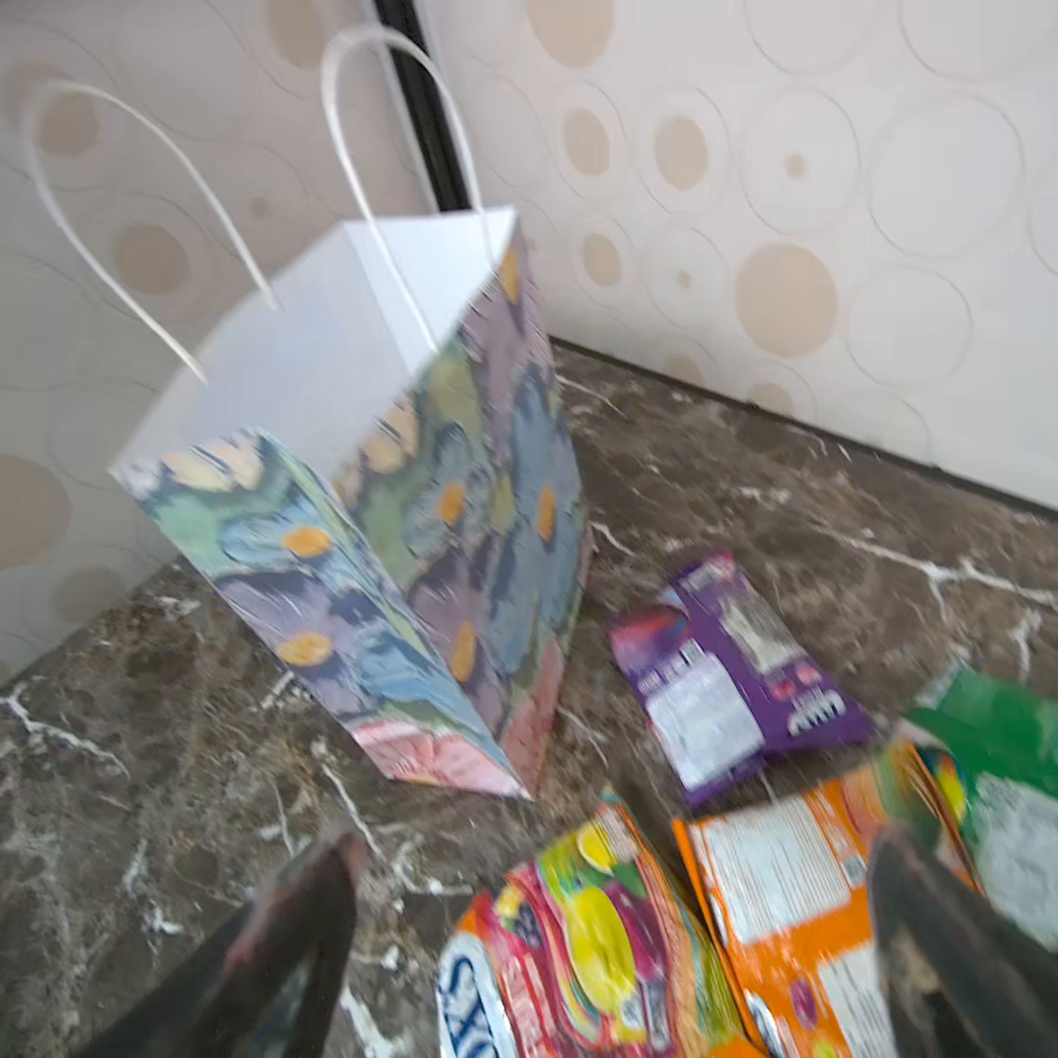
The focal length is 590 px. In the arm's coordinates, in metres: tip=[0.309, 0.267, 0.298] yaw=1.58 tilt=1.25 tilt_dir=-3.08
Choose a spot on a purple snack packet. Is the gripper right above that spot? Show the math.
Purple snack packet: pixel (738, 696)
Where the gripper would land: (683, 1054)
Error right in the picture: about 0.051 m
Error up in the picture: about 0.162 m
Picture right, in the arm's axes = (cos(yaw), sin(yaw)) = (cos(1.58), sin(1.58)) = (-0.009, 1.000)
Picture up, in the arm's axes = (-sin(yaw), cos(yaw)) = (-1.000, -0.009)
Move = error right * picture right + error up * picture up = 0.051 * (-0.009, 1.000) + 0.162 * (-1.000, -0.009) = (-0.162, 0.050) m
New position = tip + move = (0.309, 0.267) + (-0.162, 0.050) = (0.147, 0.317) m
Length of the move = sqrt((-0.162)^2 + 0.050^2) = 0.170 m
Lined up (within 0.02 m)? 0.170 >= 0.02, so no
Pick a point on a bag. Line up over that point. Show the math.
Bag: pixel (350, 460)
Where the gripper would land: (683, 1054)
Error right in the picture: about -0.091 m
Error up in the picture: about 0.128 m
Picture right, in the arm's axes = (cos(yaw), sin(yaw)) = (cos(1.58), sin(1.58)) = (-0.009, 1.000)
Picture up, in the arm's axes = (-sin(yaw), cos(yaw)) = (-1.000, -0.009)
Move = error right * picture right + error up * picture up = -0.091 * (-0.009, 1.000) + 0.128 * (-1.000, -0.009) = (-0.127, -0.092) m
New position = tip + move = (0.309, 0.267) + (-0.127, -0.092) = (0.182, 0.175) m
Length of the move = sqrt((-0.127)^2 + (-0.092)^2) = 0.157 m
Lined up before the move (within 0.02 m)? 0.157 >= 0.02, so no
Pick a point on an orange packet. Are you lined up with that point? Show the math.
Orange packet: pixel (773, 861)
Where the gripper would land: (683, 1054)
Error right in the picture: about 0.056 m
Error up in the picture: about 0.071 m
Picture right, in the arm's axes = (cos(yaw), sin(yaw)) = (cos(1.58), sin(1.58)) = (-0.009, 1.000)
Picture up, in the arm's axes = (-sin(yaw), cos(yaw)) = (-1.000, -0.009)
Move = error right * picture right + error up * picture up = 0.056 * (-0.009, 1.000) + 0.071 * (-1.000, -0.009) = (-0.072, 0.055) m
New position = tip + move = (0.309, 0.267) + (-0.072, 0.055) = (0.237, 0.322) m
Length of the move = sqrt((-0.072)^2 + 0.055^2) = 0.091 m
Lined up (within 0.02 m)? 0.091 >= 0.02, so no
